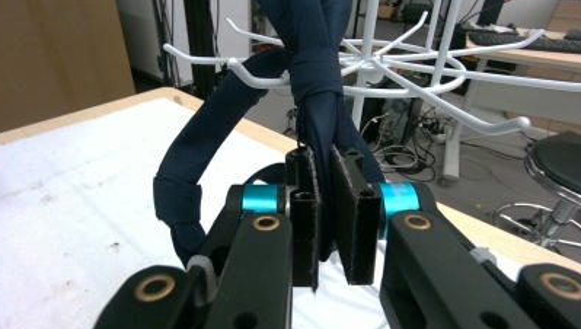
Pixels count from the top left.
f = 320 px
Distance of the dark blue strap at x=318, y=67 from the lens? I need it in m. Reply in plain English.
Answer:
0.11 metres.
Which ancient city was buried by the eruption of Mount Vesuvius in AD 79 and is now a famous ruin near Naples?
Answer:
Pompeii
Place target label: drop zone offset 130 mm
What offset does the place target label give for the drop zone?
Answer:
The label gives an offset of 130 mm.
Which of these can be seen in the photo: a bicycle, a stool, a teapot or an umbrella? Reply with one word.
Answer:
Stool
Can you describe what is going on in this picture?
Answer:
A black two-fingered gripper is pinching a piece of dark fabric that hangs over a white rack with curved arms. Below it is a table with a white surface, and the background looks like an office or lab with a desk, a stool and loose cables.
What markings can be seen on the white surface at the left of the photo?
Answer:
A few faint, dark smudges
